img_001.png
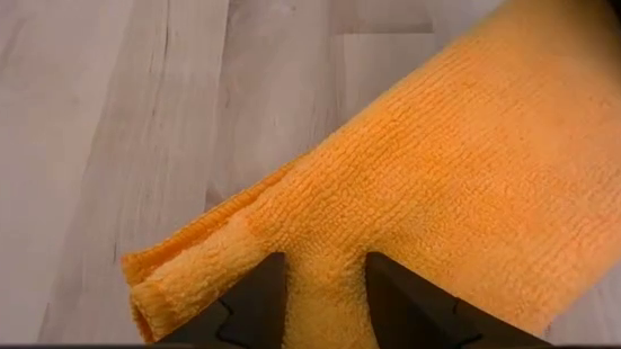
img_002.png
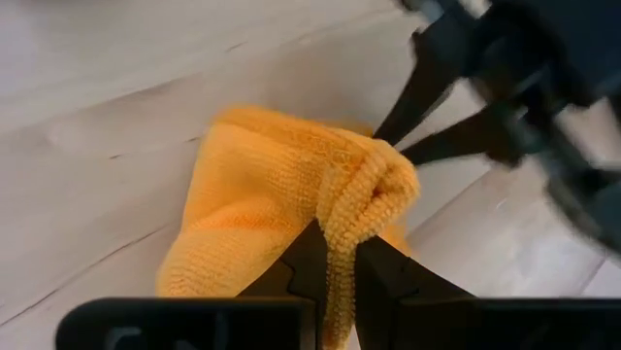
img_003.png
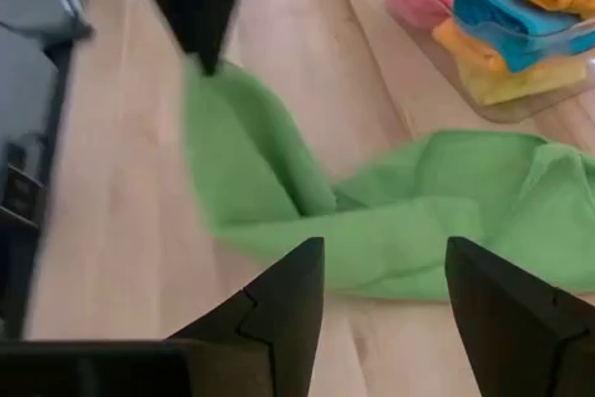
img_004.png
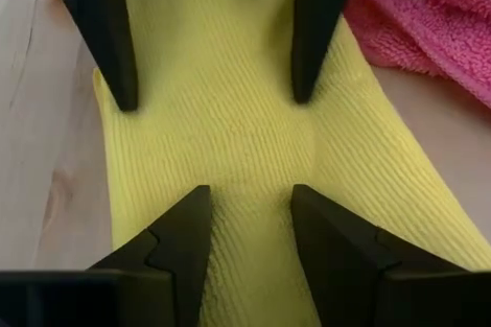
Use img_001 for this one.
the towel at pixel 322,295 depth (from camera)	0.107 m
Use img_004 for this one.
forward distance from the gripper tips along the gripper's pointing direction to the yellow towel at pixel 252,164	0.007 m
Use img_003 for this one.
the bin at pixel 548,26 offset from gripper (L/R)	right by 0.129 m
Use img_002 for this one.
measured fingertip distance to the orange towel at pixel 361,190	0.022 m
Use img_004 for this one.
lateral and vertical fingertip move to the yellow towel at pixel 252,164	left by 0.002 m, then up by 0.008 m
